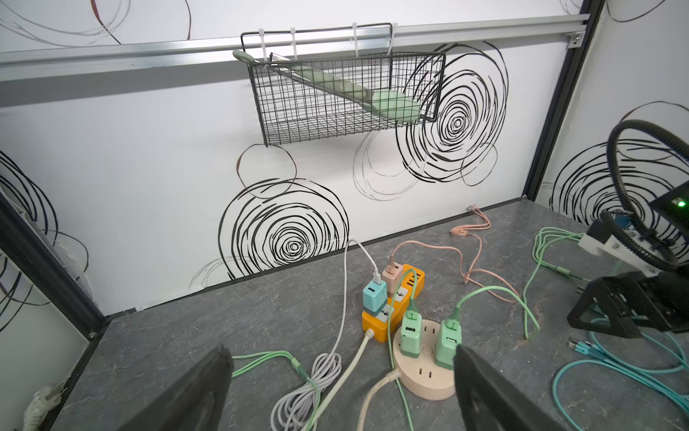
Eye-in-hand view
From the camera's view, to which side is the teal block-shaped charger plug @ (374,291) displaced from the gripper, right or left?
Right.
In the unaltered camera image, is the teal block-shaped charger plug to the right or left of the gripper?
Right.
